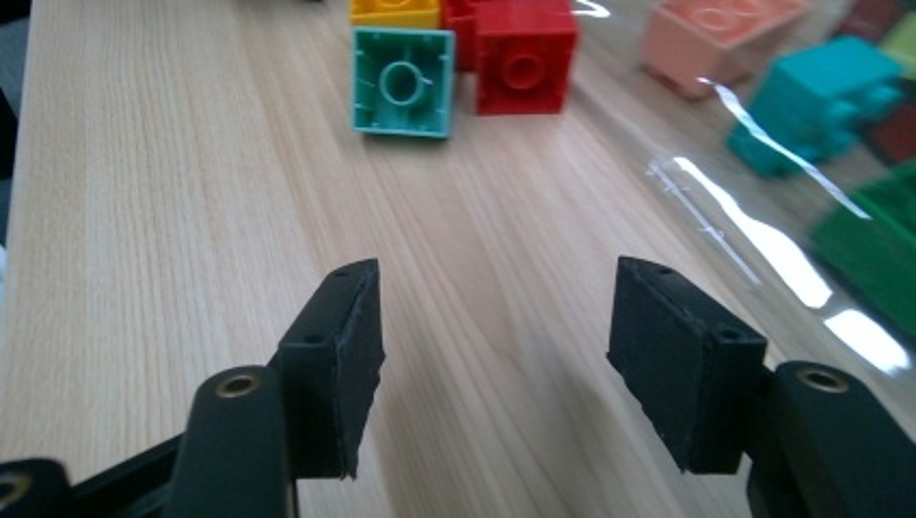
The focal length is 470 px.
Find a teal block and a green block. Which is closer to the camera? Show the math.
Teal block: pixel (402, 57), depth ≈ 15.0 cm
Green block: pixel (867, 247), depth ≈ 11.7 cm
Compare the depths: 11.7 < 15.0
Closer: green block
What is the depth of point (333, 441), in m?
0.068
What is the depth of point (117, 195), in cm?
15.0
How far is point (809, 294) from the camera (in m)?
0.127
